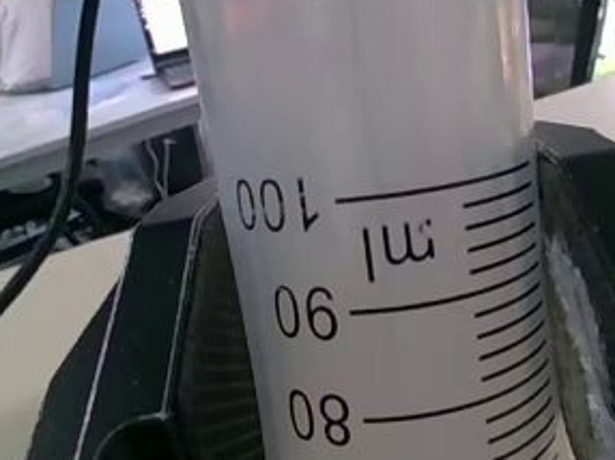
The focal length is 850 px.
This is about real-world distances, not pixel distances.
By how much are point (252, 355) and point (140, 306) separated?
0.014m

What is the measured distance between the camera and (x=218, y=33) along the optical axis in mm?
75

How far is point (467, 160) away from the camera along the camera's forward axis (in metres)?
0.075

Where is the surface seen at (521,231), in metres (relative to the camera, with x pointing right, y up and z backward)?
(0.020, 0.000, -0.079)

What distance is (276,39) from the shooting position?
2.86 inches

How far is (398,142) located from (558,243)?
19 mm

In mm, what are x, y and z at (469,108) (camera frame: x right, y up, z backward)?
(14, 11, -74)

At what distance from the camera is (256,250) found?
0.079 m

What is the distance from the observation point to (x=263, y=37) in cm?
7.3

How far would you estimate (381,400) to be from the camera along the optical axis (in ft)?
0.259

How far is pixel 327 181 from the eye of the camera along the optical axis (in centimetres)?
7.4

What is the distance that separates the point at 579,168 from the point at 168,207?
4.0cm

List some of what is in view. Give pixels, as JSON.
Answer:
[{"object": "clear plastic syringe", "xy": [377, 254]}]

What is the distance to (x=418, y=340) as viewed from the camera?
0.252 feet
